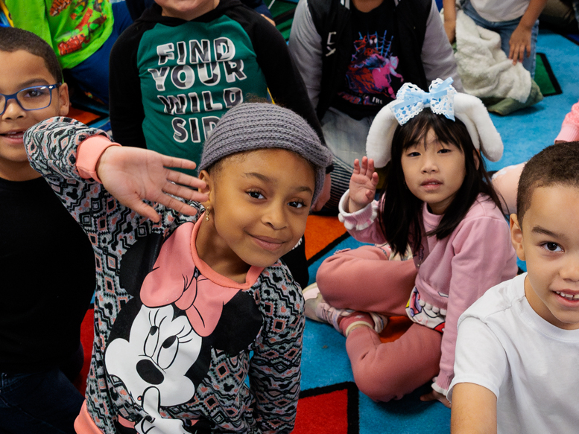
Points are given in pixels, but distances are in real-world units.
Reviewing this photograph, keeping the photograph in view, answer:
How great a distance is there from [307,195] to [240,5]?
0.98 metres

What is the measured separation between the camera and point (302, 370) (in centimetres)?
218

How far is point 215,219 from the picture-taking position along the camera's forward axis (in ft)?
4.25

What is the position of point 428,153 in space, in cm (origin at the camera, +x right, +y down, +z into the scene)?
(28, -13, 181)

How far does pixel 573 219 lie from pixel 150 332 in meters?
0.63

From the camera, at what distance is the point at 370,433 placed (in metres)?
1.97

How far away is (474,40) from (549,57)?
1.81 ft

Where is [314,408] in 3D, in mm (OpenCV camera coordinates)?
(60, 426, 2056)

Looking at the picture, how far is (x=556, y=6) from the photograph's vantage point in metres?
3.87

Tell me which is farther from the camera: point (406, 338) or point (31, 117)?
point (406, 338)

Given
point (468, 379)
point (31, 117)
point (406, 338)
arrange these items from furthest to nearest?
point (406, 338)
point (31, 117)
point (468, 379)

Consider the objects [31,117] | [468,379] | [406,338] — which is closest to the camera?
[468,379]

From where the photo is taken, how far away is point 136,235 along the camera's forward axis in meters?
1.42

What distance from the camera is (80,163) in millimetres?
1299

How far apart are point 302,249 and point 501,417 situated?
1140mm

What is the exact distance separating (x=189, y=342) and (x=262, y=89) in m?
0.96

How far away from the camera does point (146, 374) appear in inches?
54.6

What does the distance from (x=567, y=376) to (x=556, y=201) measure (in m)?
0.26

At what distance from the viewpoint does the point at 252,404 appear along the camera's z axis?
1.52 m

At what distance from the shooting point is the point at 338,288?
2239 mm

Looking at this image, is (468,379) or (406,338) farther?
(406,338)

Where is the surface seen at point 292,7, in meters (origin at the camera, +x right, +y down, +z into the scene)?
(0.02, -0.98, 4.23)
